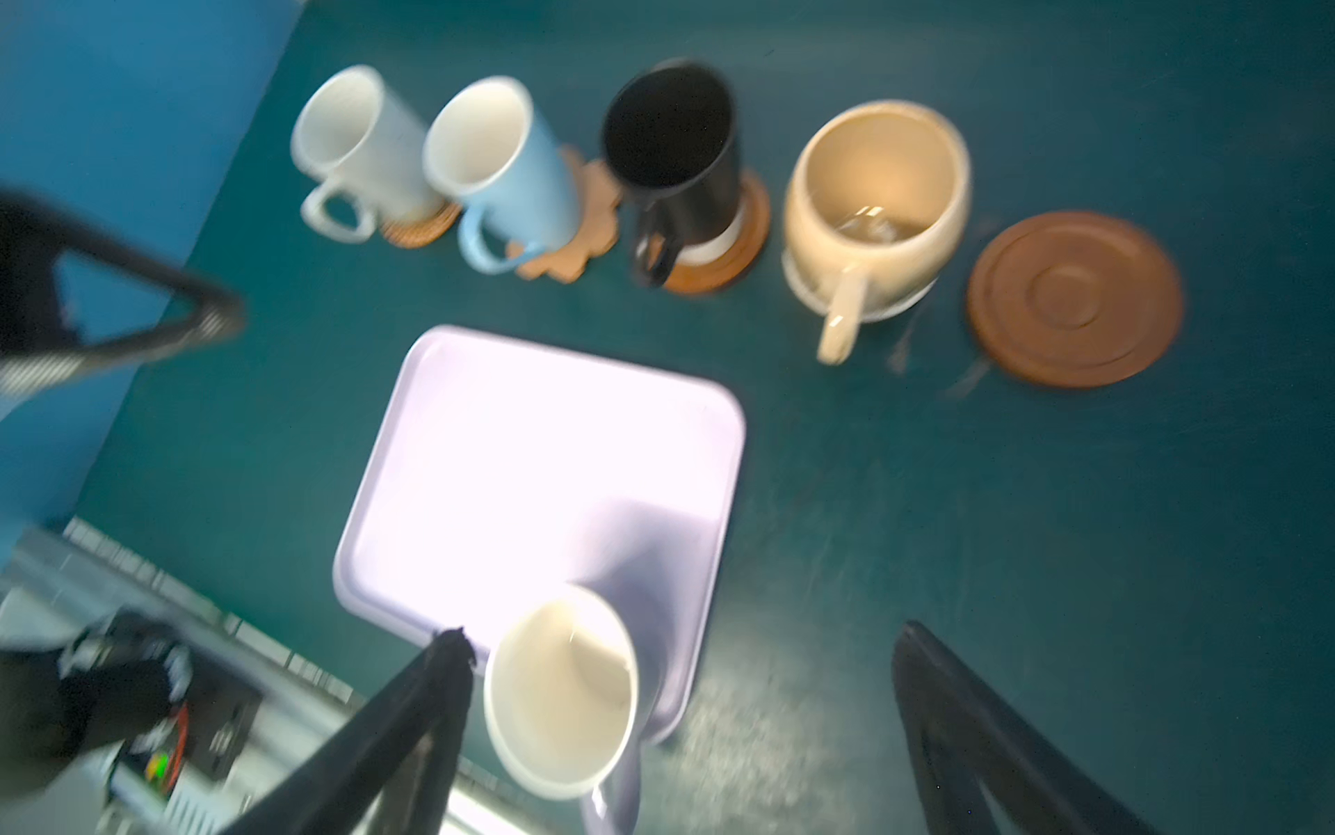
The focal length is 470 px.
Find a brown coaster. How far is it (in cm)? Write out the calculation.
Pixel: (1073, 282)
Opposite edges: (1074, 212), (1074, 387)
Size in the image = 387 - 212 = 175 px
Physical size ~ 10.9 cm
Depth = focal length * physical size / size in the image = 470 * 10.9 / 175 = 29.3 cm
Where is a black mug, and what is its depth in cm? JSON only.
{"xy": [669, 126], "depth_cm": 31.8}
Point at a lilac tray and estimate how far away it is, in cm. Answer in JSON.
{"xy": [553, 465], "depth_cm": 36.8}
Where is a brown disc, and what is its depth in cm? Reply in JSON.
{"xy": [706, 276], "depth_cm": 36.4}
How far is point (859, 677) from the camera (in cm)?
28.1
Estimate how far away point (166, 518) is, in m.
0.470
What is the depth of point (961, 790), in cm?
7.8
